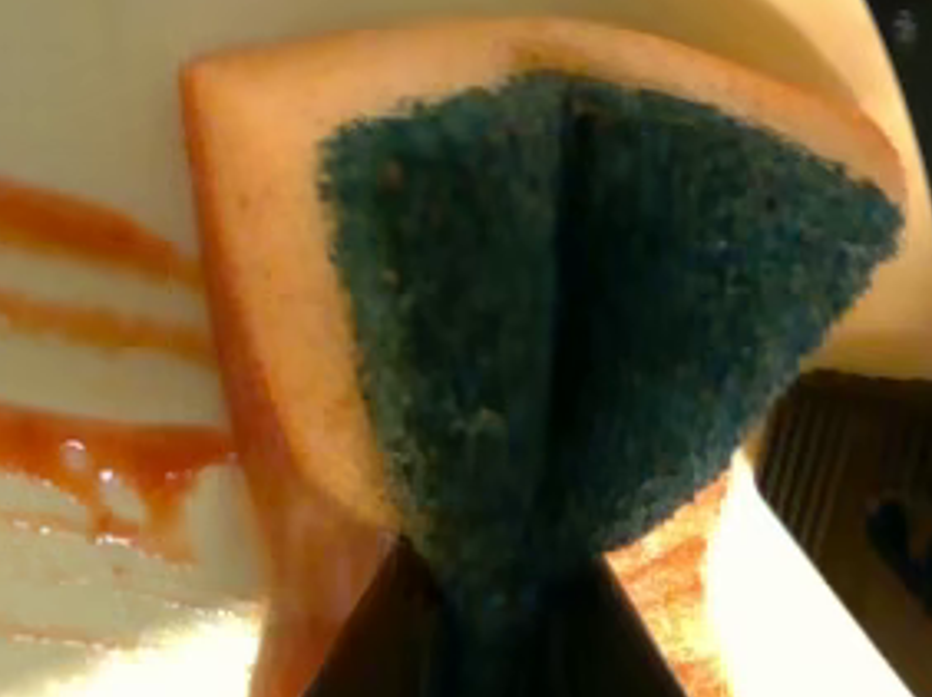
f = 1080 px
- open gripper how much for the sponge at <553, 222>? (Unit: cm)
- 5.2 cm
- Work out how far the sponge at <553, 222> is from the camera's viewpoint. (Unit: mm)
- 81 mm
